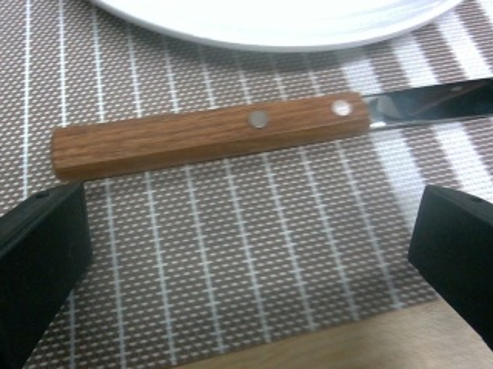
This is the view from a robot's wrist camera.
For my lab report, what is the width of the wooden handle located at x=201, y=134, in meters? 0.015 m
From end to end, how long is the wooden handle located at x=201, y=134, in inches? 3.8 in
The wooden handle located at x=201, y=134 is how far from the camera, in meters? 0.101 m
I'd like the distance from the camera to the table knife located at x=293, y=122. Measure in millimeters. 104 mm
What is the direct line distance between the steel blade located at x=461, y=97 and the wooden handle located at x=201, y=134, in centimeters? 9.5 cm
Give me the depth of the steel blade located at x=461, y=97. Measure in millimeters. 118 mm
